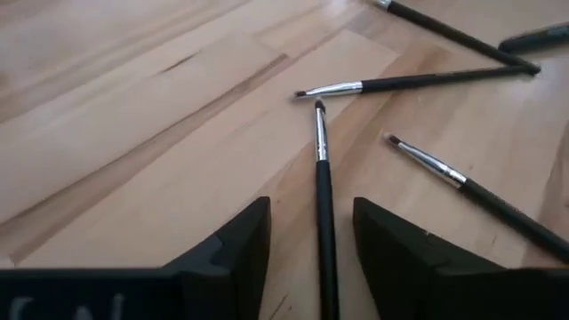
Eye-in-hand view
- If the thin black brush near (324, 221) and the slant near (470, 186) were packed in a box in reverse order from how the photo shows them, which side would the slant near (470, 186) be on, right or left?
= left
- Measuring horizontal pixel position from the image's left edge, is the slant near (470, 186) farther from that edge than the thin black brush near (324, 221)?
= yes
